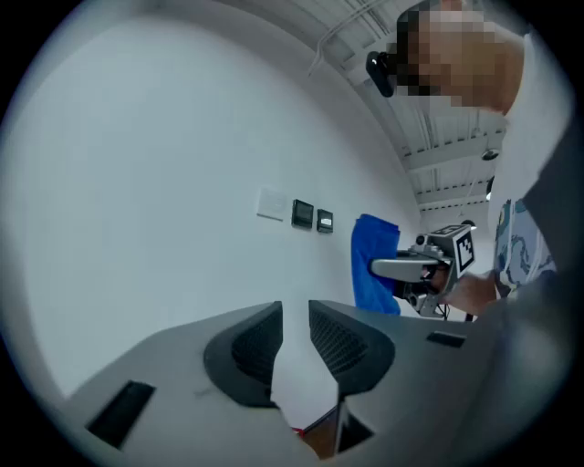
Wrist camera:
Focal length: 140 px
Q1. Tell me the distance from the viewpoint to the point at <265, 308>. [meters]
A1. 0.093 meters or so.

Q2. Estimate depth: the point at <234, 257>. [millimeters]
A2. Roughly 320 millimeters from the viewpoint.

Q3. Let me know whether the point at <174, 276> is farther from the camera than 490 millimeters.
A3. no

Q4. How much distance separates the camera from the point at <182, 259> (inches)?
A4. The camera is 9.6 inches from the point at <182, 259>.

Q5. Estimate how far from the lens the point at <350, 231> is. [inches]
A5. I'd estimate 27.2 inches.

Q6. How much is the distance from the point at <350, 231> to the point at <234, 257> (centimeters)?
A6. 58.3 centimeters

